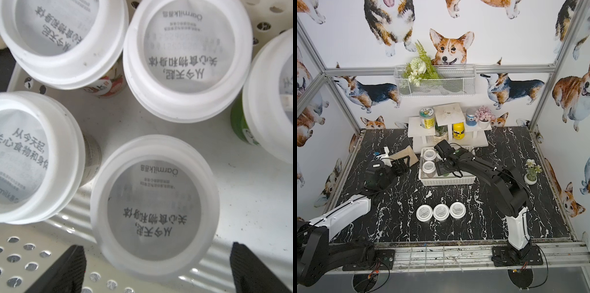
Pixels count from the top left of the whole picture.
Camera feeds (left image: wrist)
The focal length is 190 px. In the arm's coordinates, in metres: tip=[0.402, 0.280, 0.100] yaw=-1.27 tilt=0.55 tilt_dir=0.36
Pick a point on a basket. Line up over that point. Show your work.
Basket: pixel (10, 267)
Where the gripper would land: (159, 252)
Gap right in the picture: about -0.105 m
Gap up in the picture: about -0.026 m
Picture right, in the arm's axes = (cos(yaw), sin(yaw)) = (cos(-1.27), sin(-1.27)) = (0.296, -0.955)
Picture up, in the arm's axes = (-sin(yaw), cos(yaw)) = (0.955, 0.296)
Move = gap right * picture right + gap up * picture up = -0.105 * (0.296, -0.955) + (-0.026) * (0.955, 0.296) = (-0.056, 0.093) m
Target = tip + move = (0.402, 0.280) + (-0.056, 0.093) = (0.346, 0.373) m
Distance to move = sqrt((-0.056)^2 + 0.093^2) = 0.109 m
Already lined up (within 0.02 m)? 0.109 >= 0.02, so no
